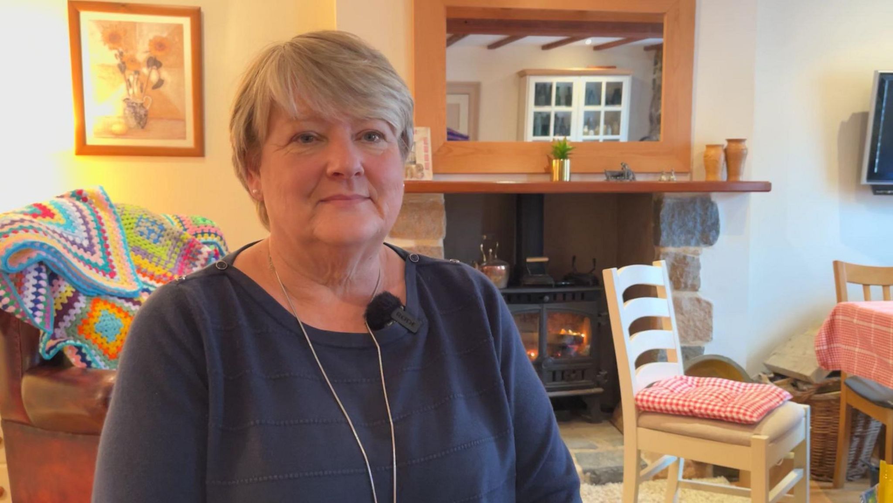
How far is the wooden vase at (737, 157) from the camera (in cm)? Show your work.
Opposite edges: (736, 138), (736, 181)
Actual span ≈ 18.0 cm
Span in pixels = 181 − 138 = 43 px
Focal length ≈ 670 px
Depth = focal length × actual span / span in pixels = 670 × 18.0 / 43 = 280.5 cm
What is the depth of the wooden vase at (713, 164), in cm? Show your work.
Opposite edges: (713, 144), (713, 181)
Actual span ≈ 15.5 cm
Span in pixels = 181 − 144 = 37 px
Depth = focal length × actual span / span in pixels = 670 × 15.5 / 37 = 280.7 cm
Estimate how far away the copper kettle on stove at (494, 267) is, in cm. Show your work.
Opposite edges: (497, 241), (493, 284)
Actual span ≈ 18.3 cm
Span in pixels = √((497 − 493)² + (284 − 241)²) = 43 px
Depth = focal length × actual span / span in pixels = 670 × 18.3 / 43 = 285.1 cm
